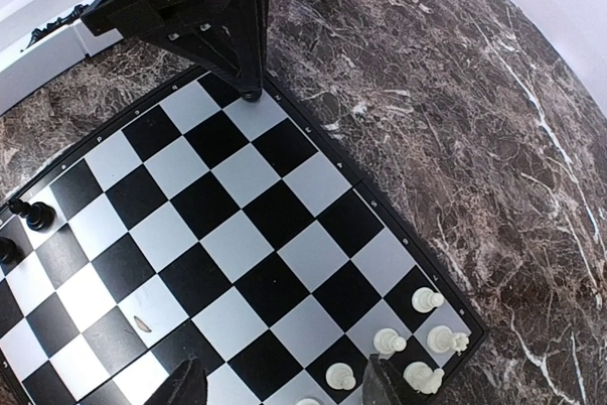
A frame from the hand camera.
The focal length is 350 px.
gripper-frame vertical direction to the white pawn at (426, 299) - Down.
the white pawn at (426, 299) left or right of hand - Right.
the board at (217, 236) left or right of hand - Left.
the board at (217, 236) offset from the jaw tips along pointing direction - 0.109 m.
